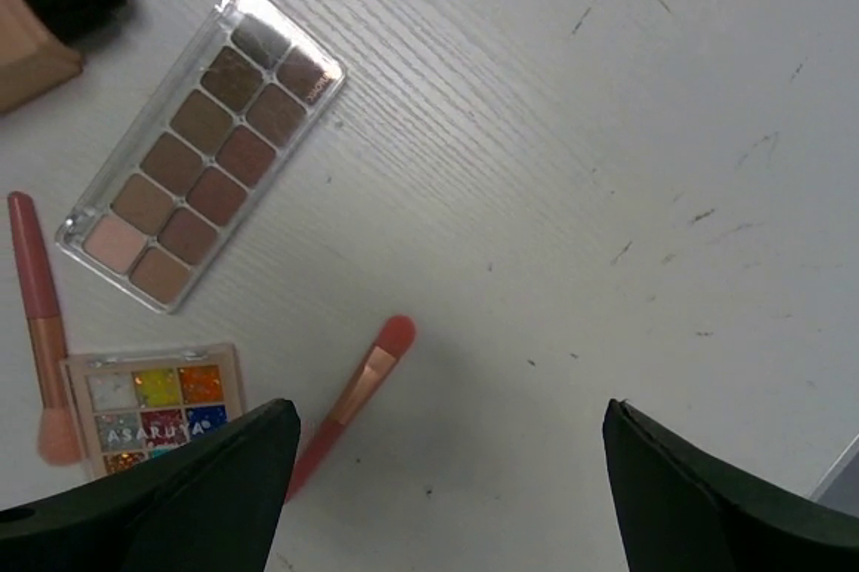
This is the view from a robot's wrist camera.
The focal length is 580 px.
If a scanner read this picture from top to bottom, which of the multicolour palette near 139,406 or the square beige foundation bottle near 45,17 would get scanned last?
the multicolour palette
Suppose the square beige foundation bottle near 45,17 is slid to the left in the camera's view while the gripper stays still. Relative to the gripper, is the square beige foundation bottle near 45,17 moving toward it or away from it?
away from it
